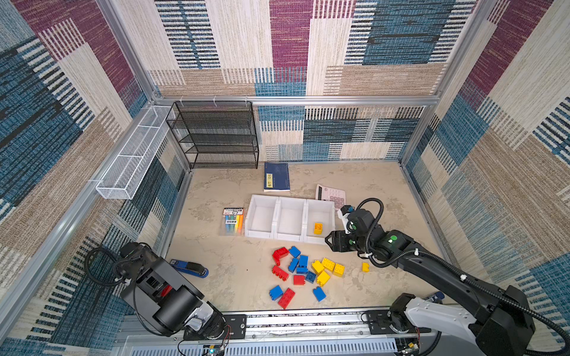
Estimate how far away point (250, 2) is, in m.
0.701
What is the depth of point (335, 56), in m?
0.838
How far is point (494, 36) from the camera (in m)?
0.710
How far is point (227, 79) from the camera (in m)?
0.896
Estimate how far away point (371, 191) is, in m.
1.110
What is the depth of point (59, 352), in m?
0.558
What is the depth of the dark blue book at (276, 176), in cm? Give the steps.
Actual span ≈ 12.7 cm
Opposite edges: (264, 176), (289, 176)
Span in the image = 289 − 264 = 25 px
Focal length ≈ 230 px
Depth = focal length × actual span / span in the image = 230 × 12.7 / 25 = 116.8 cm
